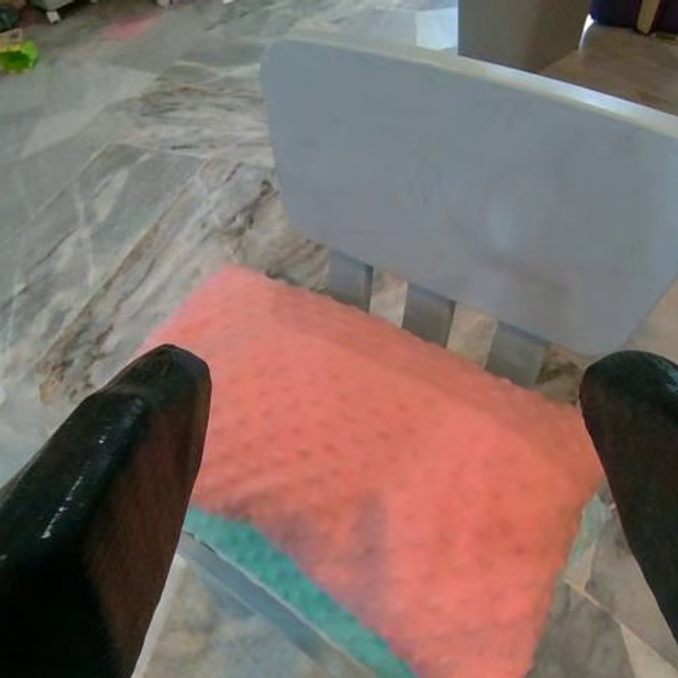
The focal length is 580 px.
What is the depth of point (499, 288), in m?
0.479
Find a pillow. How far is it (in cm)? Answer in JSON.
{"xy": [393, 452], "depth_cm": 41.6}
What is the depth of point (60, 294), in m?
1.226
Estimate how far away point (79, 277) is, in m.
1.250
